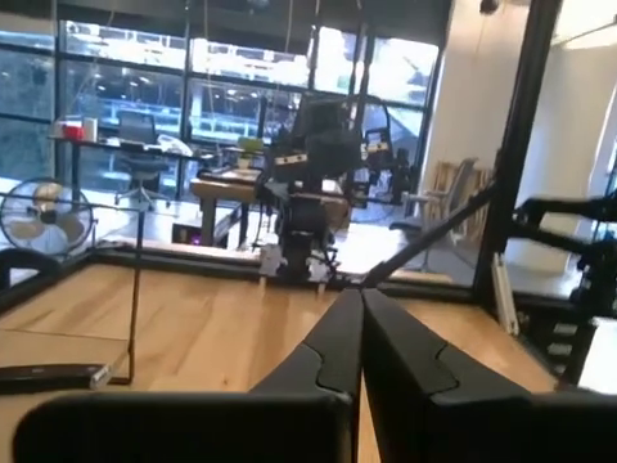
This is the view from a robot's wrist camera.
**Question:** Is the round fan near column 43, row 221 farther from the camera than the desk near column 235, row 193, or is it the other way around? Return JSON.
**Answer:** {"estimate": "round fan"}

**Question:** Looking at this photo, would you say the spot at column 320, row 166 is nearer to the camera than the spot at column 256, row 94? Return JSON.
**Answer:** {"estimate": true}

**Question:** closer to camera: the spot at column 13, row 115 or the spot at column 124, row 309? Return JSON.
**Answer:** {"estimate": "spot at column 124, row 309"}

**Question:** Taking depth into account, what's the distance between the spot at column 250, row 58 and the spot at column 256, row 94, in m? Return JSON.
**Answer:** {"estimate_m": 0.3}

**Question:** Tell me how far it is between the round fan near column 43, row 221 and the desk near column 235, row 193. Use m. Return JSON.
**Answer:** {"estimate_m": 2.0}

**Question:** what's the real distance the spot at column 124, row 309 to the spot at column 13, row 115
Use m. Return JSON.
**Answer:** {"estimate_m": 4.7}

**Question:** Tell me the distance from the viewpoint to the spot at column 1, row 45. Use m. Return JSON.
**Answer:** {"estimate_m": 4.1}

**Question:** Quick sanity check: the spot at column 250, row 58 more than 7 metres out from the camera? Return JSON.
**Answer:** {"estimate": false}

